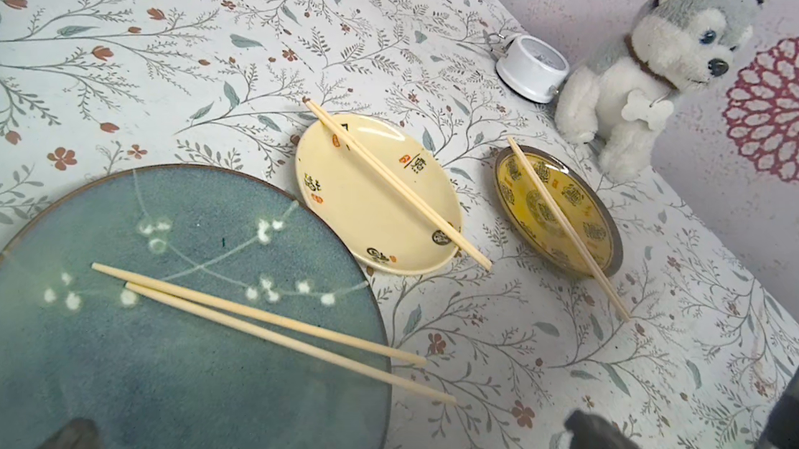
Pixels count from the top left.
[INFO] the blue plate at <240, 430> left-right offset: Left: 5 centimetres
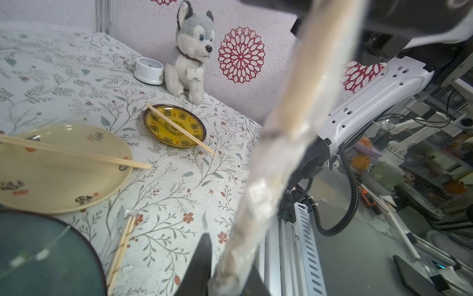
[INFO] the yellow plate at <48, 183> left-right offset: Left: 22 centimetres
